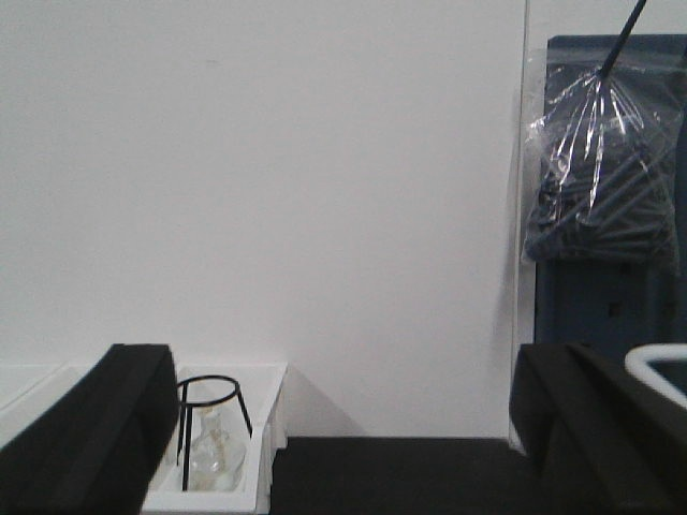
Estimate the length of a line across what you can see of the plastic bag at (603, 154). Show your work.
True size ≈ 21.7 cm
Edge pixels: (601, 260), (605, 78)
Apparent size = √((605 − 601)² + (260 − 78)²) = 182 px
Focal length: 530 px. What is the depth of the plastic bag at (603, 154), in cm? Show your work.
Distance = focal length × true size ÷ apparent size = 530 × 21.7 ÷ 182 = 63.2 cm
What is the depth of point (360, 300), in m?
0.730
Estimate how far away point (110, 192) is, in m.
0.717
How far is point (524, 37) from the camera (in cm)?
67.2
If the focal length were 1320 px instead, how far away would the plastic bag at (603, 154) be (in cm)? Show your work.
Distance = focal length × true size ÷ apparent size = 1320 × 21.7 ÷ 182 = 157.4 cm
